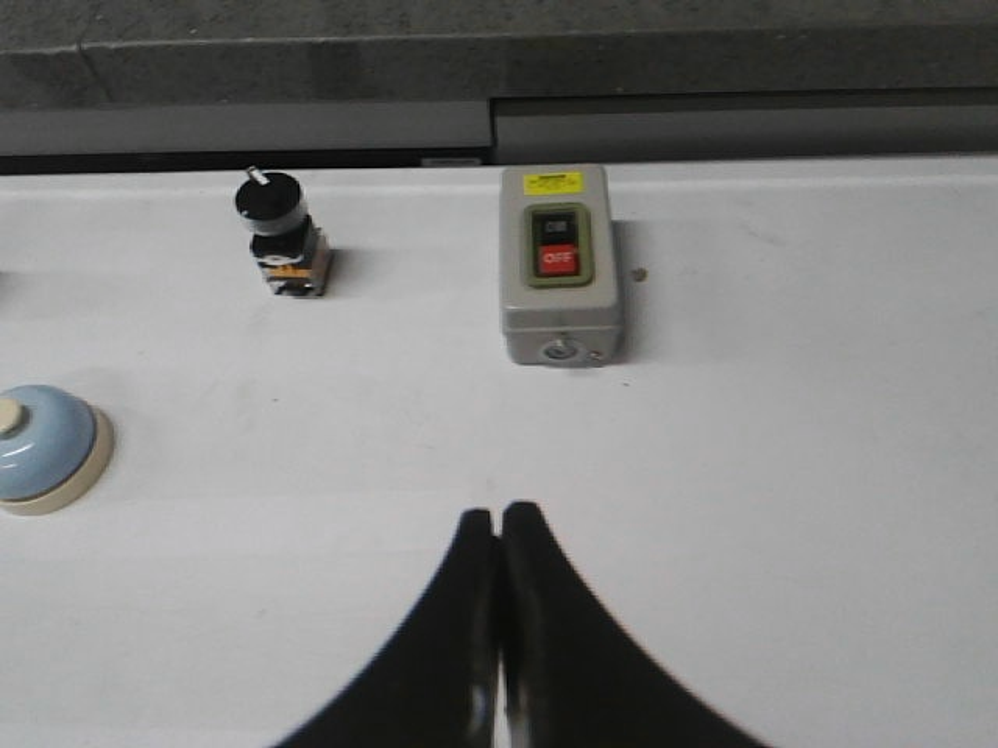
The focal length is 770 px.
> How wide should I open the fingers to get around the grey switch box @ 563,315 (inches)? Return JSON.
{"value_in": 2.2}
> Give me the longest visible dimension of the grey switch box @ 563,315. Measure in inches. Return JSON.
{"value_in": 4.2}
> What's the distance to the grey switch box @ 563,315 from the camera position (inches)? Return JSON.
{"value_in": 14.4}
